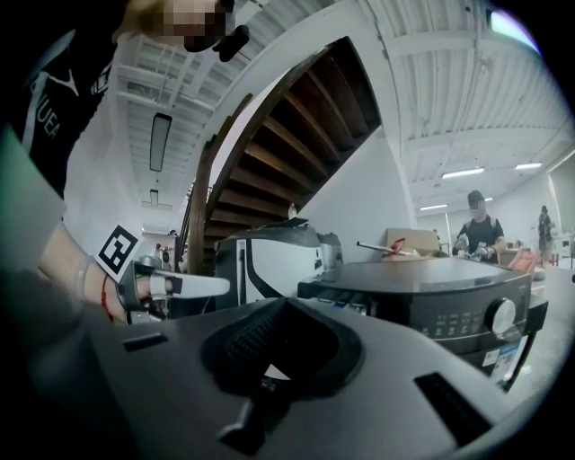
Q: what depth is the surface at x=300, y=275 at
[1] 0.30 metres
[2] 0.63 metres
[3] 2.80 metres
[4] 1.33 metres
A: 2
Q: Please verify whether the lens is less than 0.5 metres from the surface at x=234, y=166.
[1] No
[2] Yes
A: 1
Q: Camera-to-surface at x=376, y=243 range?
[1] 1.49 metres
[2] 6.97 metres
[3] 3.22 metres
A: 1
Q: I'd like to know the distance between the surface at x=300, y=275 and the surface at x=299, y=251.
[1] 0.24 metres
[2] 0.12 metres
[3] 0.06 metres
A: 2
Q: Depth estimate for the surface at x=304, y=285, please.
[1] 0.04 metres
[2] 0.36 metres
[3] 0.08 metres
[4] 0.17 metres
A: 2
